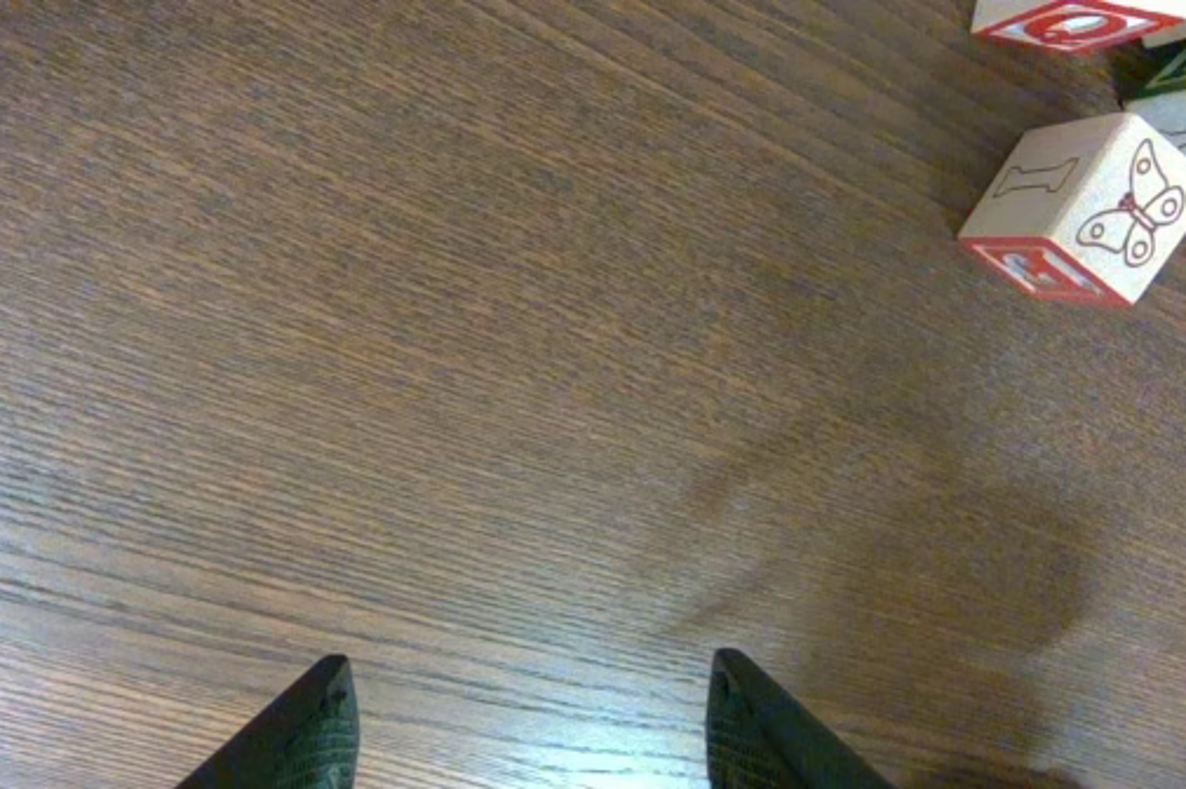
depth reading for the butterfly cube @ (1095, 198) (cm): 16.1
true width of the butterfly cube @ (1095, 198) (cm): 4.1
